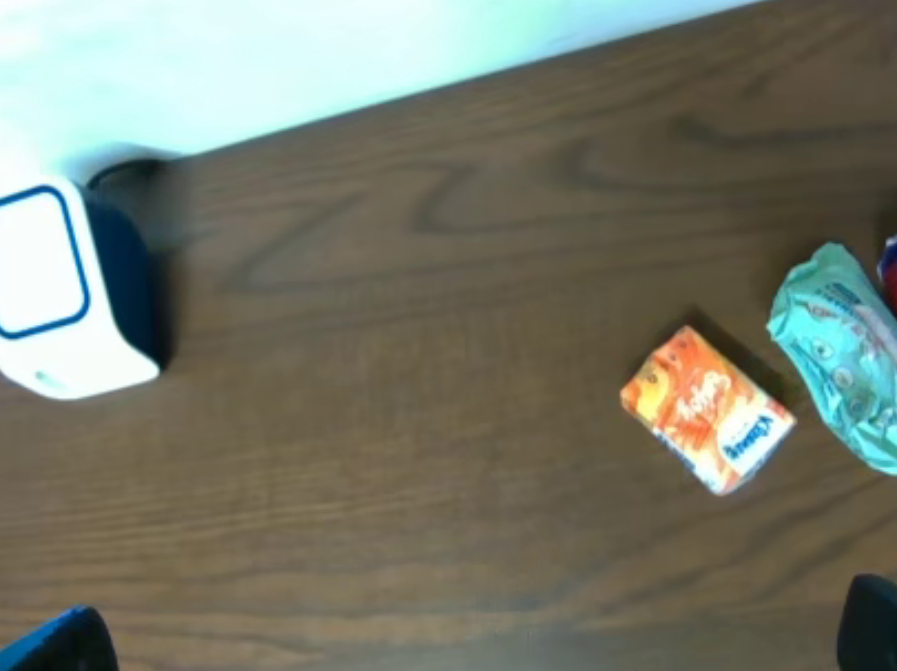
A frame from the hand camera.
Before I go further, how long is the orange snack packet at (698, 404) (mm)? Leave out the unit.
75
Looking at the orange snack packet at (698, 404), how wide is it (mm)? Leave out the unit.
51
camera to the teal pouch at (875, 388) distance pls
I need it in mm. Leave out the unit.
339
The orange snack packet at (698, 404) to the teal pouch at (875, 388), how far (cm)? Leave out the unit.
8.1
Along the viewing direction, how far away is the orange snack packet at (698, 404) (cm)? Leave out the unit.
36.2
